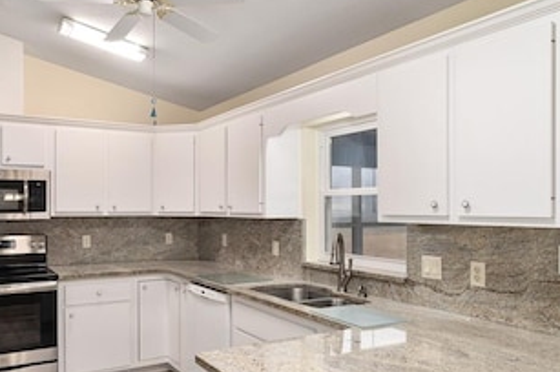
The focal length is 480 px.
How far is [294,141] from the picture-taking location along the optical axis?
10.9ft

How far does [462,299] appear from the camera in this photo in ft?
7.98

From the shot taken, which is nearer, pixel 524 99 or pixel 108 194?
pixel 524 99

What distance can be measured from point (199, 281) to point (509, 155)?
2202 millimetres

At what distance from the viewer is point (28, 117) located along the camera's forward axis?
361 centimetres

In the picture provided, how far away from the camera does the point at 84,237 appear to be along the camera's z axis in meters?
4.14

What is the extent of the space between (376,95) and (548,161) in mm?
913

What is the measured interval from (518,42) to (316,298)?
1847mm

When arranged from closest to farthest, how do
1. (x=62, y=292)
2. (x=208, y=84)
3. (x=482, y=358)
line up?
(x=482, y=358) < (x=62, y=292) < (x=208, y=84)

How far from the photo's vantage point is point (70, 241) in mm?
4059

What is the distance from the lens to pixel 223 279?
340cm

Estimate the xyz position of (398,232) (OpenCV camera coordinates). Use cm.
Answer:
(65, 28, 288)

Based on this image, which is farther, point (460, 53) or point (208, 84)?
point (208, 84)

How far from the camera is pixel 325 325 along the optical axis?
7.57 ft

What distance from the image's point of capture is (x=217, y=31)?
308 cm

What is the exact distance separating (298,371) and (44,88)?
3.68 meters

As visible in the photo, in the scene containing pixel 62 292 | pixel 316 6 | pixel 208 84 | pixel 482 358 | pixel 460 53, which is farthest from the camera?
pixel 208 84

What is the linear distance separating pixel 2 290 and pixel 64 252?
96 centimetres

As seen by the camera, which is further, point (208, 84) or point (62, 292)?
point (208, 84)

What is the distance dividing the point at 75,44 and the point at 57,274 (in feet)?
6.00

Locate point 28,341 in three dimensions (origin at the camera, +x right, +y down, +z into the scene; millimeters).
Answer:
(-1840, 1138, 3195)

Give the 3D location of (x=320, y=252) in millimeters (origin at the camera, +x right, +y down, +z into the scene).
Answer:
(248, 475, 3378)

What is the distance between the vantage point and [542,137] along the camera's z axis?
1.88m
